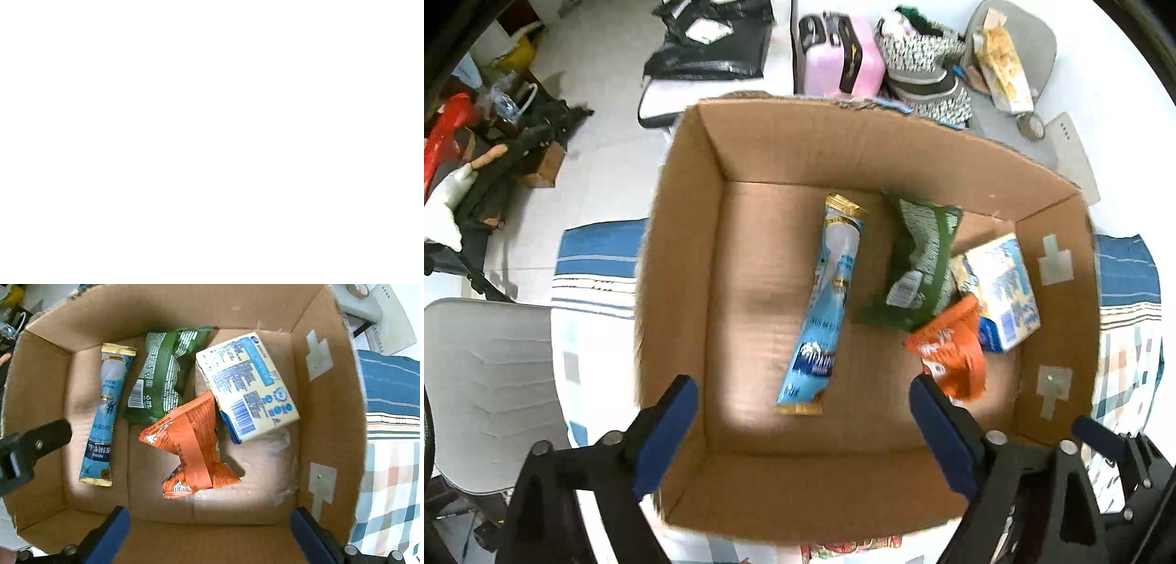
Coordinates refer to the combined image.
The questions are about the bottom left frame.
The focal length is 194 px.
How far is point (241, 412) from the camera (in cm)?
15.7
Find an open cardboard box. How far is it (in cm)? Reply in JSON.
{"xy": [180, 300], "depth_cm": 14.4}
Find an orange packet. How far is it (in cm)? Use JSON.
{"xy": [192, 447], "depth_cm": 15.1}
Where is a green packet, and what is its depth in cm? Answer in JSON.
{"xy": [161, 372], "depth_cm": 15.8}
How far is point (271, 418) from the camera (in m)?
0.155
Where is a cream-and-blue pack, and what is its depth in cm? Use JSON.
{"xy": [249, 388], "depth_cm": 15.3}
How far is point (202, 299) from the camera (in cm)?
14.5
